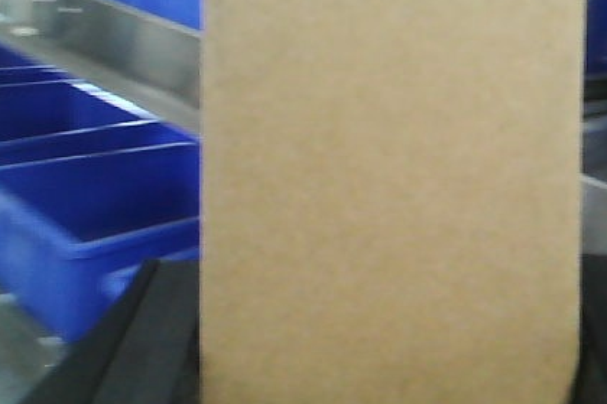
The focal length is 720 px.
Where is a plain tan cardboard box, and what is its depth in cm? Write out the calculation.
Position in the image: (395, 103)
Edge pixels: (203, 132), (578, 132)
Size in pixels = 578 - 203 = 375 px
Physical size ≈ 5.5 cm
Distance = focal length * physical size / size in pixels = 720 * 5.5 / 375 = 10.6 cm
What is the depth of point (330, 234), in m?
0.10
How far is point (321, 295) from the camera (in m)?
0.10
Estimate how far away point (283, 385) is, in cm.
9.9
